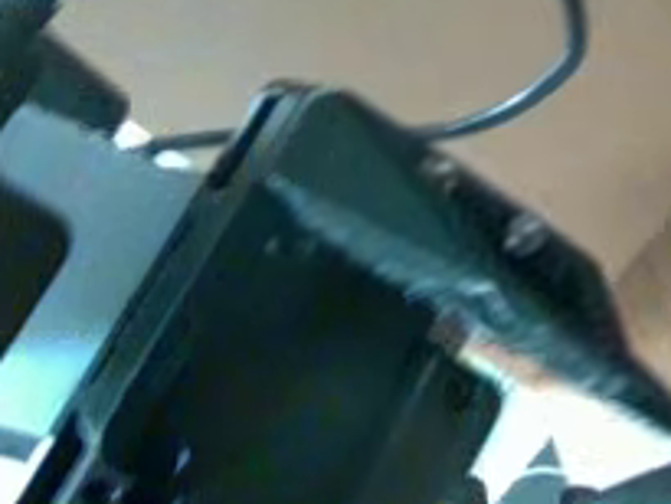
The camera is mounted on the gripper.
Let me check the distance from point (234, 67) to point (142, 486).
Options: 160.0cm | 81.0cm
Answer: 81.0cm
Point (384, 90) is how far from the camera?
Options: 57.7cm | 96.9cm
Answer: 96.9cm
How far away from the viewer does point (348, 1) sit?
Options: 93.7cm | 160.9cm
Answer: 93.7cm
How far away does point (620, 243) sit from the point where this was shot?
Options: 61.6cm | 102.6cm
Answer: 102.6cm
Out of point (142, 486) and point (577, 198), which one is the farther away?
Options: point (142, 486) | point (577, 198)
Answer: point (577, 198)
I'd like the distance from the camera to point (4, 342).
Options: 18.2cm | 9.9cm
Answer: 18.2cm
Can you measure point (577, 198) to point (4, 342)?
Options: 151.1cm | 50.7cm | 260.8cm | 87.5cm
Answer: 87.5cm
